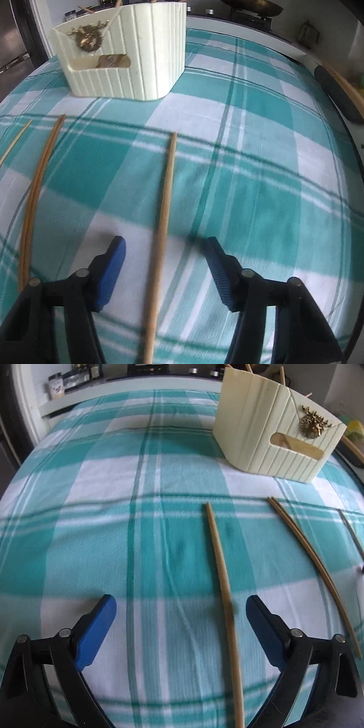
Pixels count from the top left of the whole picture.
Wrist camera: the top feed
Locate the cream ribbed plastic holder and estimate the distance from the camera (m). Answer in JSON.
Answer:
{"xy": [139, 56], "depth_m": 0.140}

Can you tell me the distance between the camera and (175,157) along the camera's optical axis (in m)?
0.157

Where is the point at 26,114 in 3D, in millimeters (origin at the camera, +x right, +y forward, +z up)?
(-272, 195, 132)

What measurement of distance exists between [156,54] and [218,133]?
0.109m

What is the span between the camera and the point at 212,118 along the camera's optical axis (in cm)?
18.7

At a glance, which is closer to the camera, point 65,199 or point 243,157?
point 65,199

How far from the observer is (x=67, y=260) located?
0.106m

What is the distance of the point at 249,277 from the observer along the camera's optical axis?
7.0 cm

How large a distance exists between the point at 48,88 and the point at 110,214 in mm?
324

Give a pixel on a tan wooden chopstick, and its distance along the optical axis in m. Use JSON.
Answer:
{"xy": [166, 190], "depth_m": 0.139}

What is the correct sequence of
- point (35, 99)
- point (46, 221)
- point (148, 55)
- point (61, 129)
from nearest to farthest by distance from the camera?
point (46, 221) → point (148, 55) → point (61, 129) → point (35, 99)

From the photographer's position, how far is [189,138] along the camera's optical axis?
16.9cm

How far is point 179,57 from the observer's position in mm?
195

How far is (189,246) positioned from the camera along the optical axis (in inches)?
4.75

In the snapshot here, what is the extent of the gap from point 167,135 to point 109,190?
80 mm

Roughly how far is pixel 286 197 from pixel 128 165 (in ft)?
0.500

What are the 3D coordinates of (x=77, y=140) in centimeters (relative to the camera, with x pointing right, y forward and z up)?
(-11.5, 16.3, 4.9)

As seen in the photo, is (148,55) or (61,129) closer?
(148,55)

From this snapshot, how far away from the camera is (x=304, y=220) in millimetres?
134
